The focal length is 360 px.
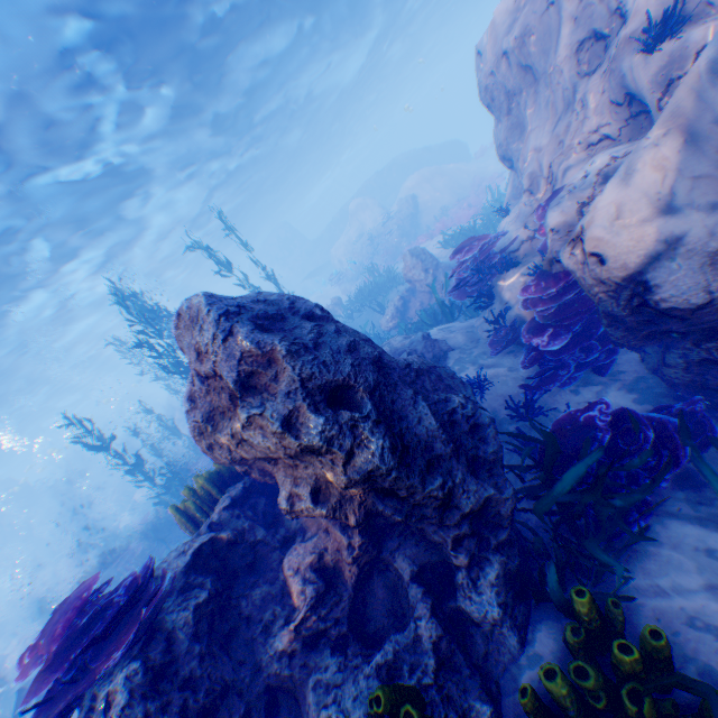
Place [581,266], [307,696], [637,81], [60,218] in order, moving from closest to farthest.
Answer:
[307,696]
[581,266]
[637,81]
[60,218]

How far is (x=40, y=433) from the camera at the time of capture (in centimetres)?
4878

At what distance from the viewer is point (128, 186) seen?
56.6ft

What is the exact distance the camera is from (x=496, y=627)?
3264 millimetres

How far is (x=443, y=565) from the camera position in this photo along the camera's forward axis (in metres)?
3.91

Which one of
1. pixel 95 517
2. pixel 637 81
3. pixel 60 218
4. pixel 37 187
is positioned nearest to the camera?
pixel 637 81

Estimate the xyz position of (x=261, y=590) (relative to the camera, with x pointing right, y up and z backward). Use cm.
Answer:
(-112, -268, -415)

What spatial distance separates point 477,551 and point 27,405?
144 feet

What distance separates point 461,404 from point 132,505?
28490 millimetres

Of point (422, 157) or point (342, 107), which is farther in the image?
point (422, 157)

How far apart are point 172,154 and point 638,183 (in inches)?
802

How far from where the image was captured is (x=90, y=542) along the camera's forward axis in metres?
21.7

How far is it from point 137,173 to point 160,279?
18718 mm

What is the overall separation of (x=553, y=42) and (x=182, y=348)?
341 inches

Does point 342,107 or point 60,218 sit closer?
point 60,218

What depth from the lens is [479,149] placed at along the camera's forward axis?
31016 mm

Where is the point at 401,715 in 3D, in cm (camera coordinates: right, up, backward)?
(29, -247, -249)

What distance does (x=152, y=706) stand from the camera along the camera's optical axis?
300cm

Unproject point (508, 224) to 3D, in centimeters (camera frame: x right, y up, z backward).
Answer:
(379, 339, -908)

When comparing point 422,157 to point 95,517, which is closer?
point 95,517

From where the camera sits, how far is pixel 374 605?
3891 millimetres

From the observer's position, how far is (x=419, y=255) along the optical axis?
14.1 metres

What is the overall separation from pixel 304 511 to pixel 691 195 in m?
4.99
